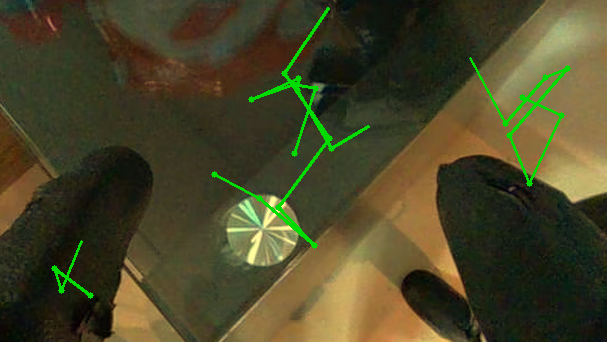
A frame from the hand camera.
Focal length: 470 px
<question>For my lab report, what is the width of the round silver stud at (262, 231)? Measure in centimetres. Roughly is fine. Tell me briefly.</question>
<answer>About 3 centimeters, judging by the image.</answer>
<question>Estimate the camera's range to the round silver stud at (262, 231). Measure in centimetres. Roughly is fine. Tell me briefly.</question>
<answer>Depth: 19 centimeters.</answer>
